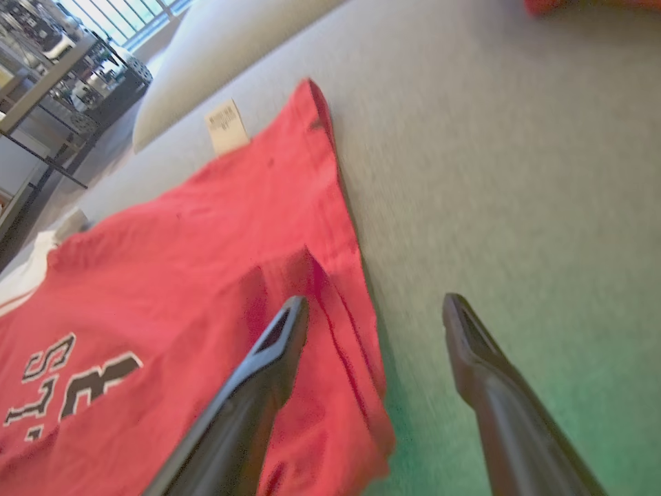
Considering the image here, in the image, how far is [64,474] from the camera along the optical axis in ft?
0.601

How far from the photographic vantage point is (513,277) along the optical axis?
4.78 inches

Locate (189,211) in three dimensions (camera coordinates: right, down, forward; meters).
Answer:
(-0.096, -0.025, 0.248)

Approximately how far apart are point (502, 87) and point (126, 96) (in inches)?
122.88

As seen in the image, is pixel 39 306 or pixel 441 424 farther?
pixel 39 306

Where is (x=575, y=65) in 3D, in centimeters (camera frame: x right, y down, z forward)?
(11.2, -8.4, 14.8)

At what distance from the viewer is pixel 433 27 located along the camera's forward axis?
0.739 ft

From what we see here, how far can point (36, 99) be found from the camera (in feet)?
6.145

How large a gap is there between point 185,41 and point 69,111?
2440 mm

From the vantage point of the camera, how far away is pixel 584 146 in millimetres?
128

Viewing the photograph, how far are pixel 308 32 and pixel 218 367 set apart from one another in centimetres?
34.5

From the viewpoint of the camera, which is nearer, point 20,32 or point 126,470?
point 126,470

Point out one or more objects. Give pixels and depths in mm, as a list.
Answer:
- shelving rack (40,87): 1871 mm

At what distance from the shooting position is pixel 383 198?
0.171 meters

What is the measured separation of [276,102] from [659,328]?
0.283m

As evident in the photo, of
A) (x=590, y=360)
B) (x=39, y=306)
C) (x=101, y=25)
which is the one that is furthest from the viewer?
(x=101, y=25)

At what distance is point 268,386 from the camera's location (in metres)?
0.080

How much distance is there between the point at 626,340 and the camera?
0.095 meters
